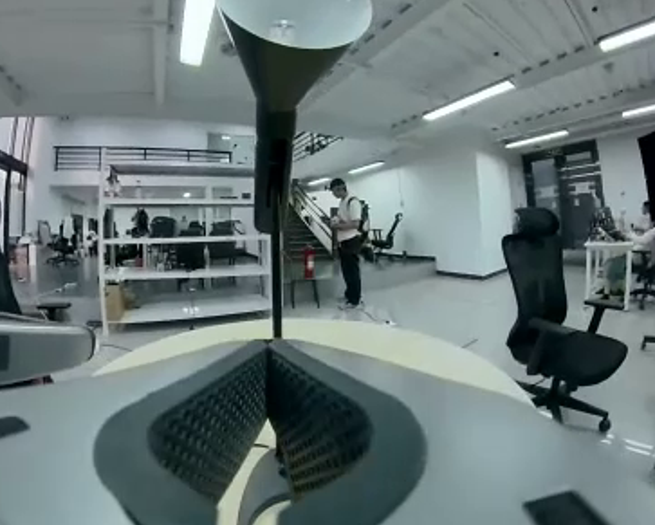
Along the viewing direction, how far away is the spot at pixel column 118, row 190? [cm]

247.4 cm

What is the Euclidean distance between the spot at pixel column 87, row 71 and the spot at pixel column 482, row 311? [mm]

5632 mm

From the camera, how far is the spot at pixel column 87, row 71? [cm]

182.8 cm

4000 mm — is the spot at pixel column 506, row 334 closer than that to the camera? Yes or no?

yes

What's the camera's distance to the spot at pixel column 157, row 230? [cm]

280.2 cm

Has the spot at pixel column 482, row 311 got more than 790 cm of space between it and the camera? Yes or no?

no

